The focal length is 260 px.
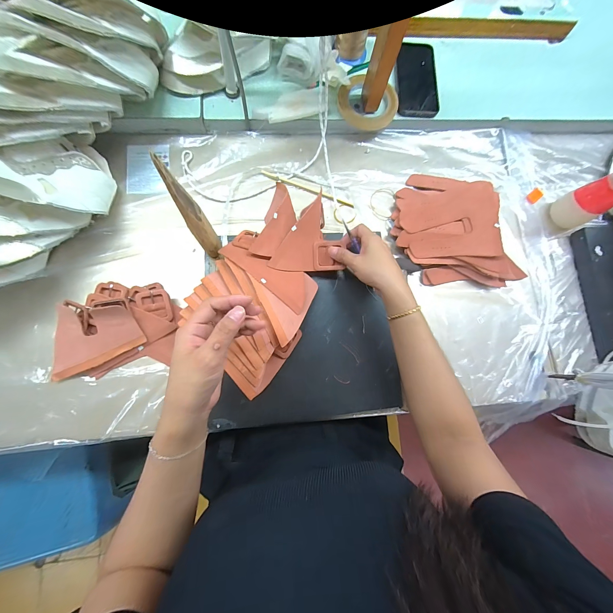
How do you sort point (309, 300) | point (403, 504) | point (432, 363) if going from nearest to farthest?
point (403, 504)
point (432, 363)
point (309, 300)

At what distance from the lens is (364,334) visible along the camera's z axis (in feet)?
1.434

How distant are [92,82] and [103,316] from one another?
31.9 centimetres

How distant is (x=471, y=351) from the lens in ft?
1.521

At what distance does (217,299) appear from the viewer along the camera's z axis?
27.1 cm

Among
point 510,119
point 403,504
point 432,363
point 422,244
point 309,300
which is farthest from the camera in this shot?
point 510,119

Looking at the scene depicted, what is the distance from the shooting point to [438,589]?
0.509ft

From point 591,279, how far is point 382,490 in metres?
0.573

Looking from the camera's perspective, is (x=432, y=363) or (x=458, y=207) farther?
(x=458, y=207)

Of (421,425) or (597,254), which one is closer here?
(421,425)

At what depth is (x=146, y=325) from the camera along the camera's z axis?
1.350 feet

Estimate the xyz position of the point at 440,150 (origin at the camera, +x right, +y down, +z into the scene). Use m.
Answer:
(0.269, -0.313, 0.529)

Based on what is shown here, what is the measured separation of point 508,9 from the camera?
53.7cm

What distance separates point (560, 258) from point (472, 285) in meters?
0.190

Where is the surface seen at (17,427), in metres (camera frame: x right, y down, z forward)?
(-0.431, 0.181, 0.395)

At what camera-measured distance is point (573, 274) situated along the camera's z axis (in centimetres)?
50.2

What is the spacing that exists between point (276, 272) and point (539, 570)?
381 millimetres

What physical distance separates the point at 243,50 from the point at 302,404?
1.958ft

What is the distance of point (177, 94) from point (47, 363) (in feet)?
1.643

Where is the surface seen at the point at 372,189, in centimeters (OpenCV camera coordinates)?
(12.4, -22.1, 49.8)

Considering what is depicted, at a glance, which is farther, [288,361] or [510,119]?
[510,119]

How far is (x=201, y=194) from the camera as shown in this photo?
1.552 feet

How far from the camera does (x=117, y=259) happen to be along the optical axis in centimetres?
45.8
